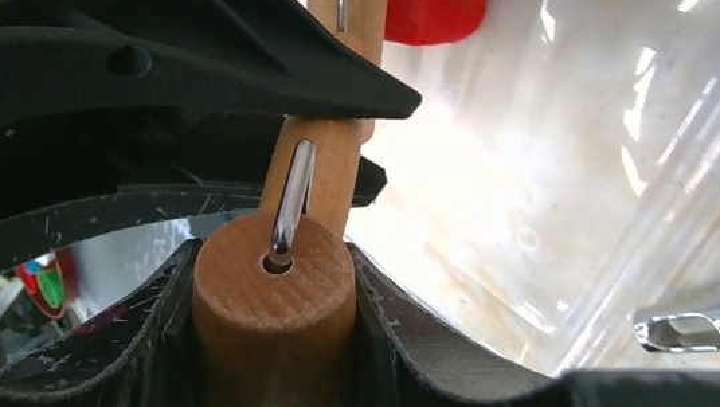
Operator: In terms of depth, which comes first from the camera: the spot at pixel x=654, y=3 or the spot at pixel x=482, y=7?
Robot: The spot at pixel x=654, y=3 is the nearer one.
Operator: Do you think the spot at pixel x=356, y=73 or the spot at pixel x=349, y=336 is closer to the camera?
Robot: That would be the spot at pixel x=349, y=336.
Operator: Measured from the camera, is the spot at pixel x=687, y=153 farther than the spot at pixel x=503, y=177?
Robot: no
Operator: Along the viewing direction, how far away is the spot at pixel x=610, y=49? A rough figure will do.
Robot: It's about 22 cm away.
